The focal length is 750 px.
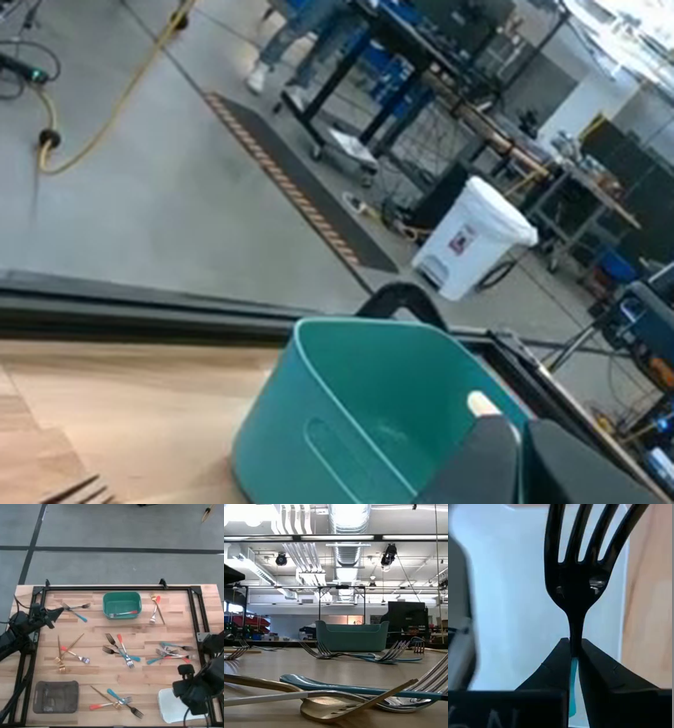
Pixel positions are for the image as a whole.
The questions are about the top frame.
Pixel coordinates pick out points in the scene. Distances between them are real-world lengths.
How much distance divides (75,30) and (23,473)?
3.80 m

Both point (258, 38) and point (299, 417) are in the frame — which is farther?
point (258, 38)

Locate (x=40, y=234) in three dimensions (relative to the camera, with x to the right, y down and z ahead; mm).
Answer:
(-812, -41, 2242)

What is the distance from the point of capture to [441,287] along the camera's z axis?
4164 mm

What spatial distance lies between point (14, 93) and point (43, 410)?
9.151 feet

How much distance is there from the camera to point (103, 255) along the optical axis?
93.04 inches

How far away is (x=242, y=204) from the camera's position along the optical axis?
134.62 inches

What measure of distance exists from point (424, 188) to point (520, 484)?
4834mm

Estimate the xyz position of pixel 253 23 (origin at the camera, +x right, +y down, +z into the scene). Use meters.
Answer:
(-0.553, -1.582, 5.546)

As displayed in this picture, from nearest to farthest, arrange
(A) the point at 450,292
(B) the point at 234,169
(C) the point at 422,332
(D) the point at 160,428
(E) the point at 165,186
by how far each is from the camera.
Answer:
1. (D) the point at 160,428
2. (C) the point at 422,332
3. (E) the point at 165,186
4. (B) the point at 234,169
5. (A) the point at 450,292

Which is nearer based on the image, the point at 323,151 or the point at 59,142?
the point at 59,142

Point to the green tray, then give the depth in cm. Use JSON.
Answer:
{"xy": [364, 451], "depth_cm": 31.9}

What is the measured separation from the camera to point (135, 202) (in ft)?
9.15

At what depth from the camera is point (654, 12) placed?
4.51 m

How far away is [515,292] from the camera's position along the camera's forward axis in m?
4.74

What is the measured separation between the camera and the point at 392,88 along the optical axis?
196.30 inches

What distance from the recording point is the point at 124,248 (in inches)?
97.25

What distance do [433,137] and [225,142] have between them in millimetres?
1599
